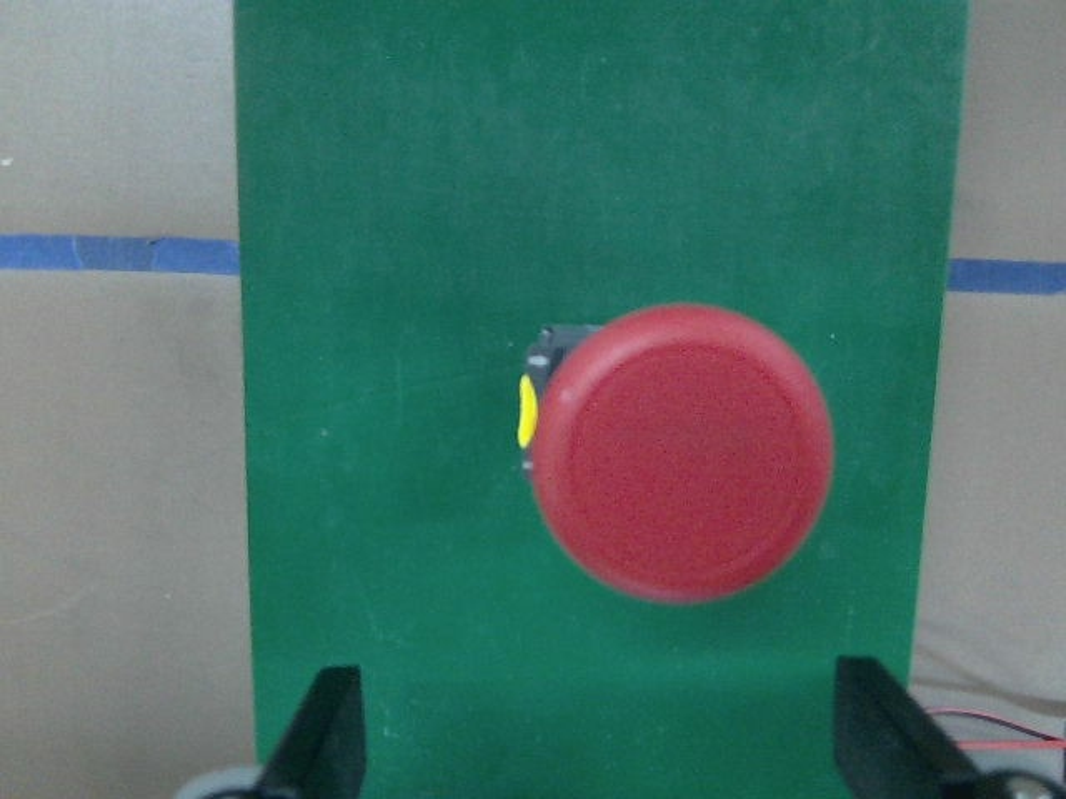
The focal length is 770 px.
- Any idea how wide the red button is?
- approximately 5.5 centimeters
